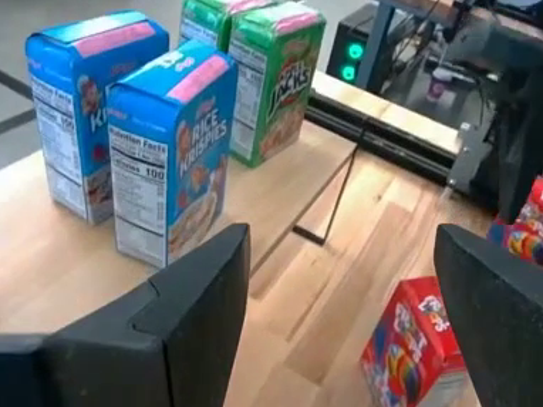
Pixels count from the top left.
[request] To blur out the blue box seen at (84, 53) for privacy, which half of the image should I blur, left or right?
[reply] left
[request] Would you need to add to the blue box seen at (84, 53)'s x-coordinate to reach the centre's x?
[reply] yes
